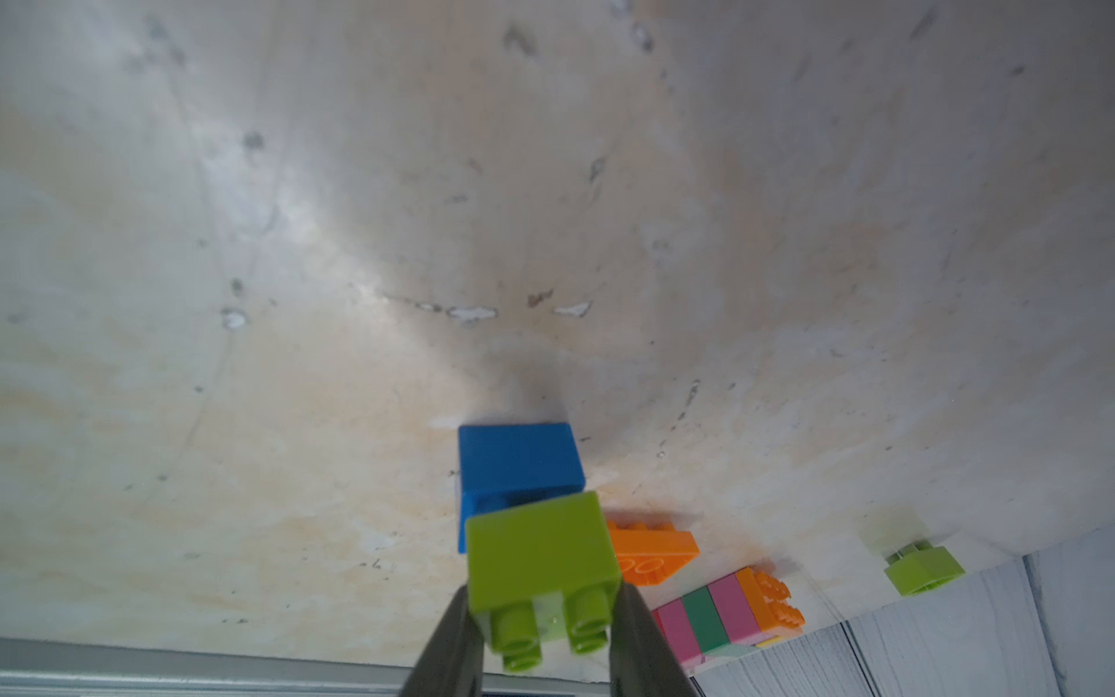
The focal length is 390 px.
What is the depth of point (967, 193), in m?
0.088
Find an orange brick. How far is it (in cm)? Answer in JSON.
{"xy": [656, 550], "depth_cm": 16.4}
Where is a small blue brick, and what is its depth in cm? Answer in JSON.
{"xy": [520, 463], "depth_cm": 10.1}
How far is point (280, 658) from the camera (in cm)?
19.3
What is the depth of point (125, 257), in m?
0.062
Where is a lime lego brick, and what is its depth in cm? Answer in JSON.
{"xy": [543, 567], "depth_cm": 8.0}
